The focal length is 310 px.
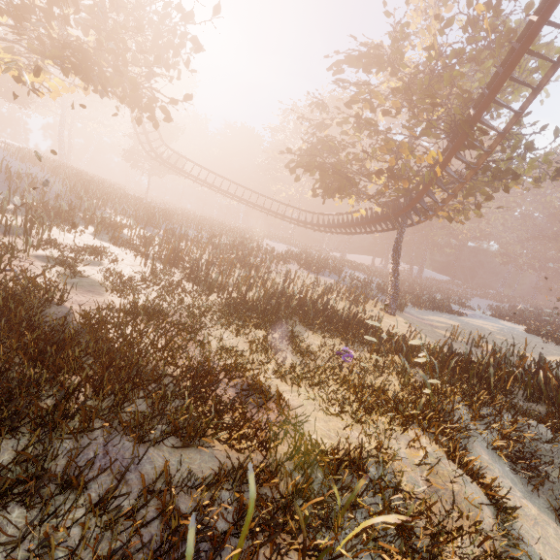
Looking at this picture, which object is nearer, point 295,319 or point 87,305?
point 87,305

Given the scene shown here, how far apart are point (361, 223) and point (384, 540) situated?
25.0m

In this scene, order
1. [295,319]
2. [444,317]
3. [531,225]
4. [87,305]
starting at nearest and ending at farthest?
[87,305] < [295,319] < [444,317] < [531,225]

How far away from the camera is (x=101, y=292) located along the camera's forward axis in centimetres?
914

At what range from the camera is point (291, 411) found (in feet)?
22.1

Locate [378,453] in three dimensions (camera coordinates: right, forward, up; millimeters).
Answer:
(1625, 5255, -2870)

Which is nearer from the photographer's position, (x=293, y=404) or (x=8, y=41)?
(x=293, y=404)

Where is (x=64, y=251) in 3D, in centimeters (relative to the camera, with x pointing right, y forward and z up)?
(-783, 1094, 103)

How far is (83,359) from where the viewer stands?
5.71 meters

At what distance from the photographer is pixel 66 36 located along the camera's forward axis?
9.41 m

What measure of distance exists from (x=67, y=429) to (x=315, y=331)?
396 inches

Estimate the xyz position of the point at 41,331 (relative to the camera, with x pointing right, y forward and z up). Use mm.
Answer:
(-4546, 5735, -974)

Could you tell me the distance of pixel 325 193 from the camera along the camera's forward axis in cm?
2230

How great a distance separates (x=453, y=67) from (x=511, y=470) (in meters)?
20.3

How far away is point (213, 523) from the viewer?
3619 mm

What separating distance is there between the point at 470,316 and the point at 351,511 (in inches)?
1290

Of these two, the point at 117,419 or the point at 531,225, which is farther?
the point at 531,225

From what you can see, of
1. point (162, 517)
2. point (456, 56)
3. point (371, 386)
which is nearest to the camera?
point (162, 517)

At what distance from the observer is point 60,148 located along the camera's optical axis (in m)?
43.2

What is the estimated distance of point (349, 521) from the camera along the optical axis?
13.8ft

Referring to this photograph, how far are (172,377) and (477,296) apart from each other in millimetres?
77890

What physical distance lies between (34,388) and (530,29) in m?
18.5

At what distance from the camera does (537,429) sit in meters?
8.30
